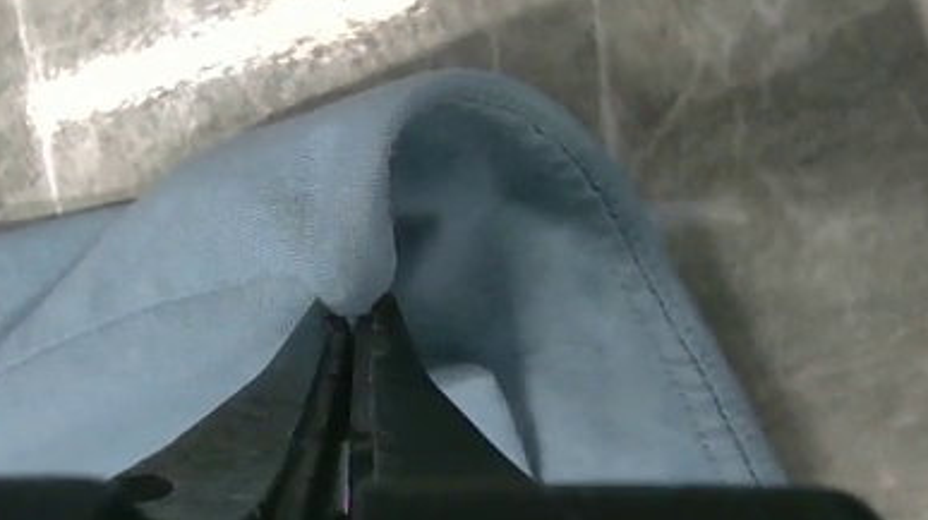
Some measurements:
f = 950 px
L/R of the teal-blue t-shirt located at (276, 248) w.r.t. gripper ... Left
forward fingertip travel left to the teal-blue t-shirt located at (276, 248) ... 2 centimeters
